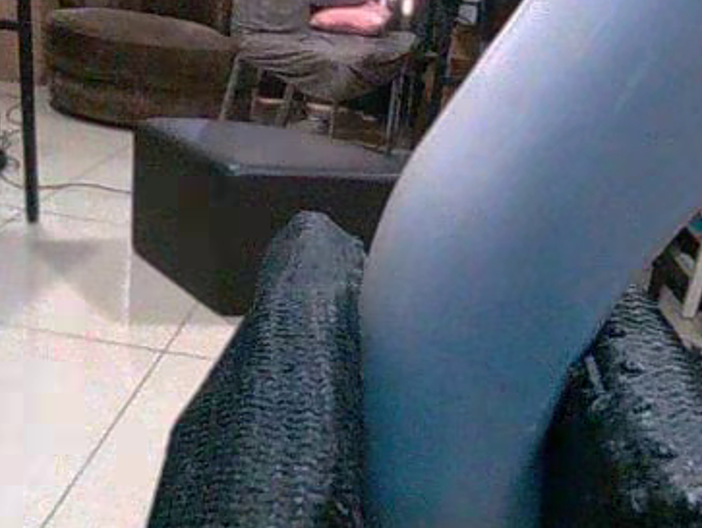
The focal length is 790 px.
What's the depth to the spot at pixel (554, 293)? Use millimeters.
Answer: The camera is 65 mm from the spot at pixel (554, 293).
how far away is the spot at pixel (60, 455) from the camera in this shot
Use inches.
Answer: I'd say 40.9 in.
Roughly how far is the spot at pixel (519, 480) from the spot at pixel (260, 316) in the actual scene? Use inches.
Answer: It's about 1.1 in.
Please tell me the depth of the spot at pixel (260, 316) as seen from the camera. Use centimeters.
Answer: It's roughly 7.7 cm from the lens.
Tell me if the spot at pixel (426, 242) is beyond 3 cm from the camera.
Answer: yes
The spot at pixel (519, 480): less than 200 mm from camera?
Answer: yes
